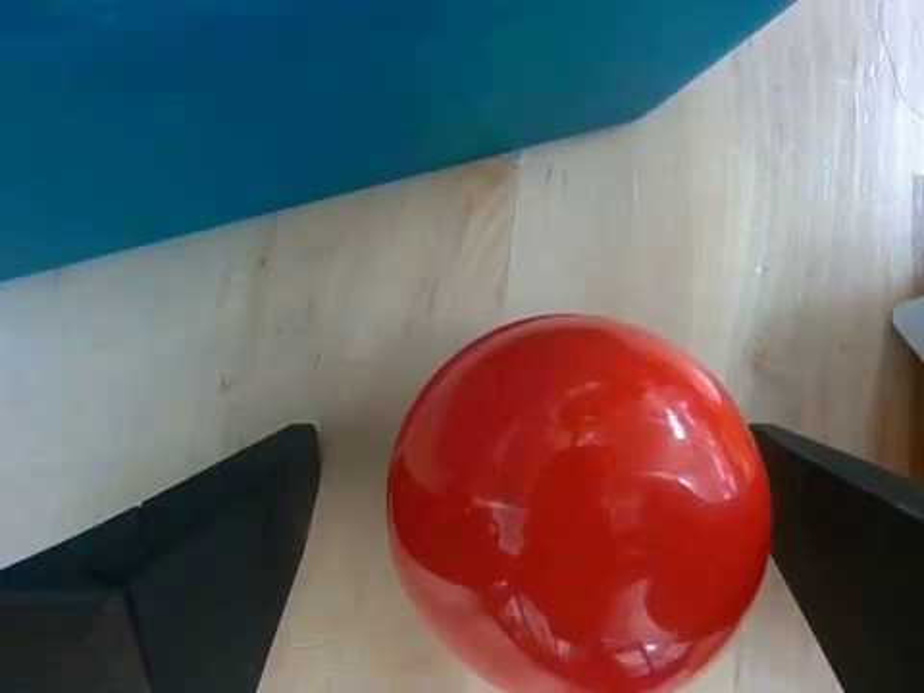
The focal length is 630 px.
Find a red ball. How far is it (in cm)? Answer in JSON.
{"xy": [580, 497], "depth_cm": 7.6}
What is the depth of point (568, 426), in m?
0.08
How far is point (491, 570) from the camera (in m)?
0.08
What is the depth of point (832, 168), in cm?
13.3
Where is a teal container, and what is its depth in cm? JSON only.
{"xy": [101, 126], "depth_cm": 6.5}
